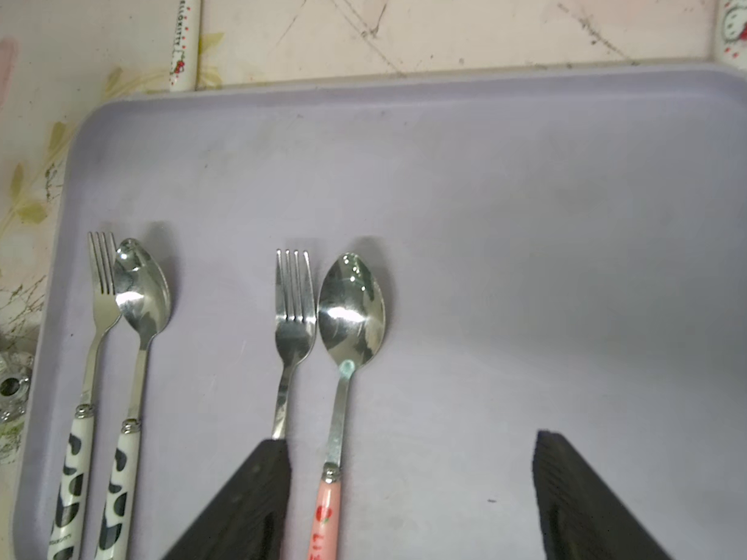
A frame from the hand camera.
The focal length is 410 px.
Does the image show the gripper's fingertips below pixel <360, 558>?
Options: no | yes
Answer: no
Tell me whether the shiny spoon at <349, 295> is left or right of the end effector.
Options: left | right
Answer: left
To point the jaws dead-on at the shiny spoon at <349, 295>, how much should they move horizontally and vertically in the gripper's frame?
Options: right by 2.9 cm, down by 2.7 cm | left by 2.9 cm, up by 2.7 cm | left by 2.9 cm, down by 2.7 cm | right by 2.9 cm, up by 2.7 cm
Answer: left by 2.9 cm, down by 2.7 cm
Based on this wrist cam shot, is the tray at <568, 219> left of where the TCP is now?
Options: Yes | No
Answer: No
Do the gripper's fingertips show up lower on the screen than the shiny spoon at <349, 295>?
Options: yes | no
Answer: yes
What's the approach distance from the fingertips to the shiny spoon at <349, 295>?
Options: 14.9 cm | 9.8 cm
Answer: 9.8 cm
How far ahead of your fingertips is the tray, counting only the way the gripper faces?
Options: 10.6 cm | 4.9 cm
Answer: 10.6 cm
